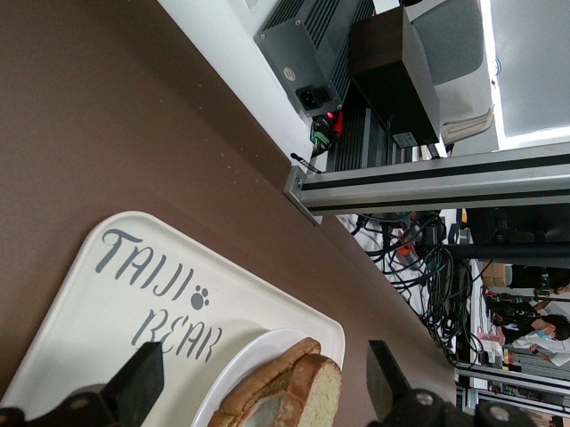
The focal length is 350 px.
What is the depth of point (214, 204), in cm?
31.0
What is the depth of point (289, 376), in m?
0.318
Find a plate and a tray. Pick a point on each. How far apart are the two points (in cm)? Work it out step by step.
Plate: at (238, 378), depth ≈ 31.8 cm
Tray: at (80, 312), depth ≈ 21.1 cm
Difference across the image ≈ 12.2 cm
Depth difference = 31.8 − 21.1 = 10.7 cm
Distance = √(difference across the image² + depth difference²) = √(12.2² + 10.7²) = 16.2 cm
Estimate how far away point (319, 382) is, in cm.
30.4
